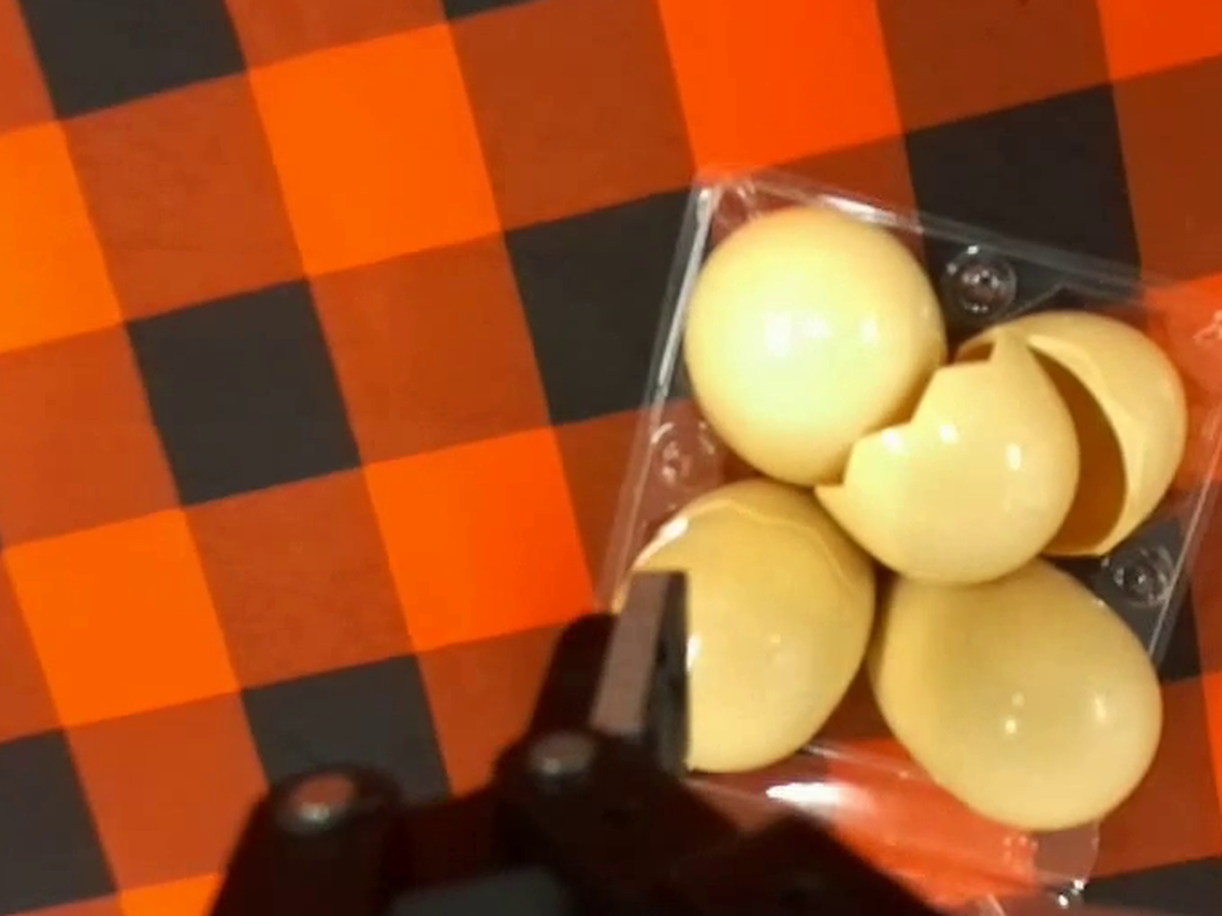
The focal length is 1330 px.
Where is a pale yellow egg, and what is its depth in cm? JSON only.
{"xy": [1112, 372], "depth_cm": 21.9}
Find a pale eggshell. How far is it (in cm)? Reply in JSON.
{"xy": [782, 574], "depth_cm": 22.7}
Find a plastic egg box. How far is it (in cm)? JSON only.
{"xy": [855, 782], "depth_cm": 28.0}
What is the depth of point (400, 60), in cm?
25.7
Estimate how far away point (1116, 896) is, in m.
0.287
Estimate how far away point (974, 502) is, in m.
0.214
